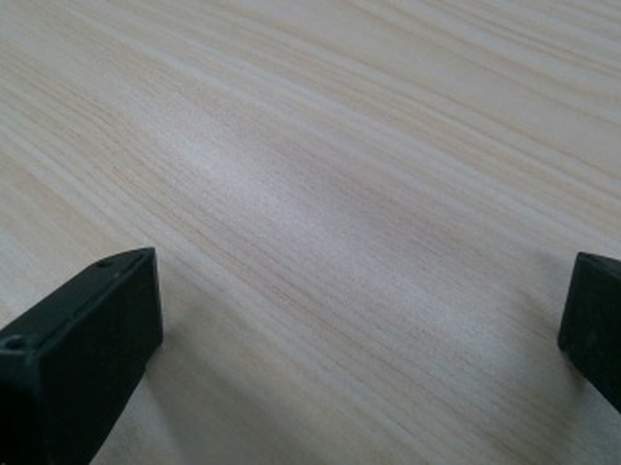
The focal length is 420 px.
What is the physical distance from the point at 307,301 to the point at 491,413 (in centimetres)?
4.9

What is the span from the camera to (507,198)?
0.384ft

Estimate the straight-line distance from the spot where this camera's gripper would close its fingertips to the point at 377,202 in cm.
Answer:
1.8

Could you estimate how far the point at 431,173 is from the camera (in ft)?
0.398

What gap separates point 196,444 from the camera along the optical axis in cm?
9.2

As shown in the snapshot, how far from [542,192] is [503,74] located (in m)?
0.045

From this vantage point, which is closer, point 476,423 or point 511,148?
point 476,423

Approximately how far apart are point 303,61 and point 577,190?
3.69 inches

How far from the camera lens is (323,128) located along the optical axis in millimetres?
129

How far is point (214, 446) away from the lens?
0.302 feet

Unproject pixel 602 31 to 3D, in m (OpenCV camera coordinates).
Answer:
(0.103, -0.071, 0.145)

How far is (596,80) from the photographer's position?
13.6 cm

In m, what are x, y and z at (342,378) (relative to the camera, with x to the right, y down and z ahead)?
(0.007, 0.034, 0.097)

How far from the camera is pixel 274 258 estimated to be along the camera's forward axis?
111mm

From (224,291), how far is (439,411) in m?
0.058

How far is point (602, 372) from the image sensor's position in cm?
7.5

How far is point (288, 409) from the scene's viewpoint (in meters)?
0.095

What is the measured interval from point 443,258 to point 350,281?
0.025 metres

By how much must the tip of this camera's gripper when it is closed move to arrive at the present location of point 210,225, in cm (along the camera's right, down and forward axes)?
(-3.8, -0.8, 0.3)

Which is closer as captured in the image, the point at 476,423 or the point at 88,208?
the point at 476,423

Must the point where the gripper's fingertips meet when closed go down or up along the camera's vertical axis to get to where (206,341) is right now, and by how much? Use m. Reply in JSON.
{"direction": "down", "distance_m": 0.020}

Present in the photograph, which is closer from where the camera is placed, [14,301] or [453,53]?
[14,301]

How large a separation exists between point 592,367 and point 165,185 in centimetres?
11.1

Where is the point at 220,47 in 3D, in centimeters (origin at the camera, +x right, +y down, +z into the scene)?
(-3.1, -6.4, 14.5)

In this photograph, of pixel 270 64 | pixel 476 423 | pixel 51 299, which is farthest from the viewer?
pixel 270 64

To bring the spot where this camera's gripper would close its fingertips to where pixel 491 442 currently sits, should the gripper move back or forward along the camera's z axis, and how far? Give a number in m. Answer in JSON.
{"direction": "back", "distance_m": 0.021}

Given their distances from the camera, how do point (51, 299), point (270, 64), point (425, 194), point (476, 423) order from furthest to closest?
point (270, 64) > point (425, 194) > point (476, 423) > point (51, 299)
